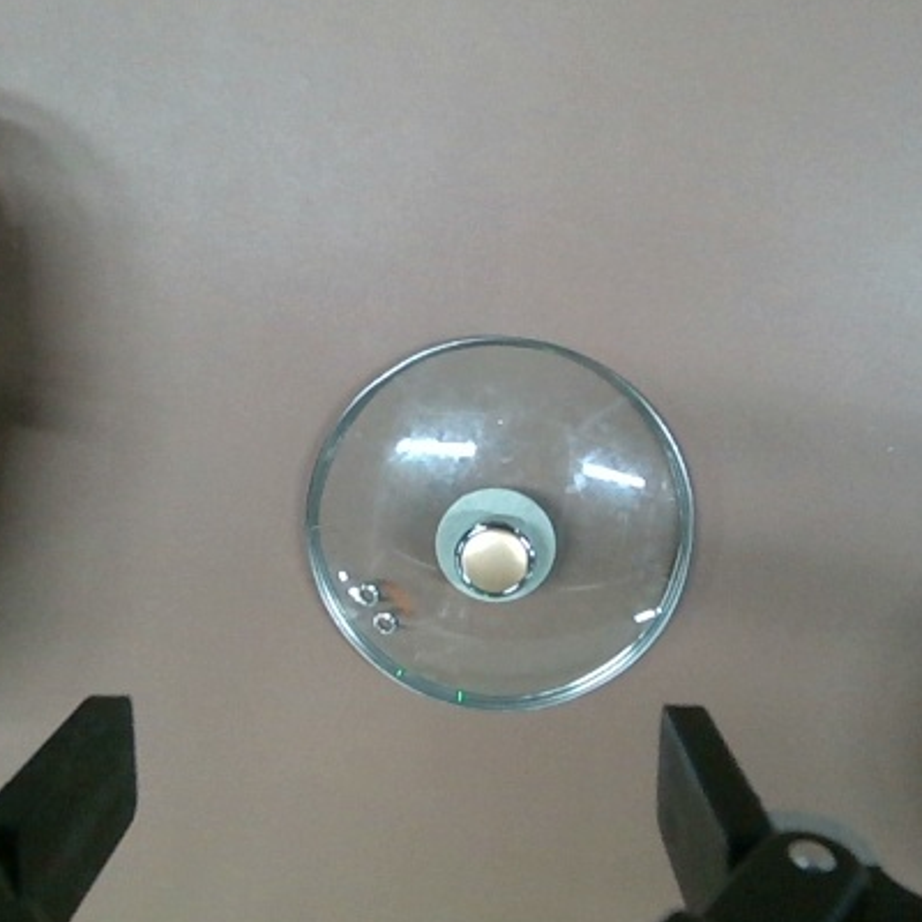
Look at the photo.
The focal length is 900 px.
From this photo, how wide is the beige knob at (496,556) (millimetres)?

42 mm

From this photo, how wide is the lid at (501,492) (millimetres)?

242 mm

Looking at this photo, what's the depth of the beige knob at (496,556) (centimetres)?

50.5 cm

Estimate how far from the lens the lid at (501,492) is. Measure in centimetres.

53.4 cm

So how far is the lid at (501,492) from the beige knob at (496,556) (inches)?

1.8 in

